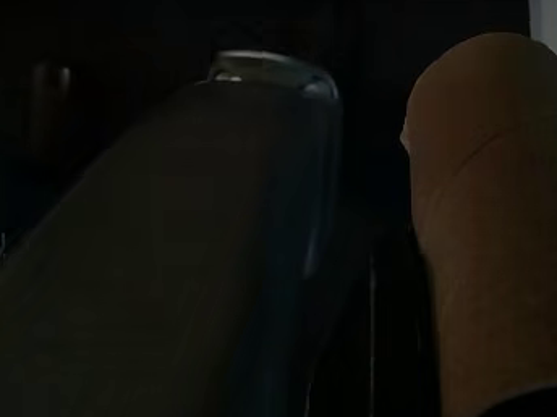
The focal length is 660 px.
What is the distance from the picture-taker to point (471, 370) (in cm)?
6.3

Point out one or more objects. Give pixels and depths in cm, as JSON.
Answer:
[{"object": "brown cardboard tube", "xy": [544, 264], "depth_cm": 6.8}]

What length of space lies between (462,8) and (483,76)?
18.51 inches

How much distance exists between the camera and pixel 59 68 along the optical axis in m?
0.632

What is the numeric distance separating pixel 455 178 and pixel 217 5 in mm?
531

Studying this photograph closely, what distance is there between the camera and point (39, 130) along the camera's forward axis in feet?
2.158

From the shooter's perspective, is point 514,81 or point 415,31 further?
point 415,31

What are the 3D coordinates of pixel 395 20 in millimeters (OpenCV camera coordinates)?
(103, -167, 547)

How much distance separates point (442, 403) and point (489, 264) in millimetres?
16

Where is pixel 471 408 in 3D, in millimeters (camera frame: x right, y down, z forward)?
(18, 19, 61)

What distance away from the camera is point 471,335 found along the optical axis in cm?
6.6

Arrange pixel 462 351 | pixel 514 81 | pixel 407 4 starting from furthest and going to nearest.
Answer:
pixel 407 4 → pixel 514 81 → pixel 462 351

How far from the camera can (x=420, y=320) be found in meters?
0.073

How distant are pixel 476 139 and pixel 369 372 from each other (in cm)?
3.8

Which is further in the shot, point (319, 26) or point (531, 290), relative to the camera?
point (319, 26)

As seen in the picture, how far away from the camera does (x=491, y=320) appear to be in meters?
0.066

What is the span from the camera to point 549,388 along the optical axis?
0.209 ft

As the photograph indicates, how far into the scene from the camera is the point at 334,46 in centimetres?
56.6
